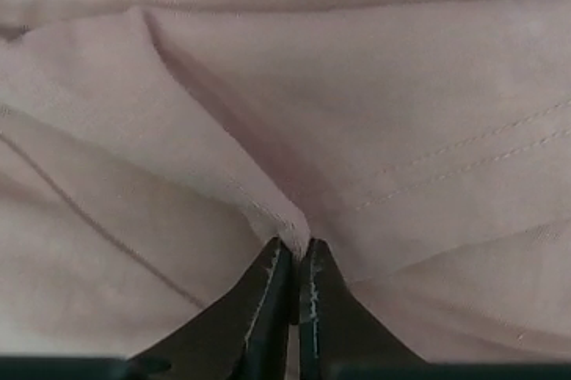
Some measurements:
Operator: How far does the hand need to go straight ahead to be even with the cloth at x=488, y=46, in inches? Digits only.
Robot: 1
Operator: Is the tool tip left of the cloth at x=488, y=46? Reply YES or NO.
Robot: YES
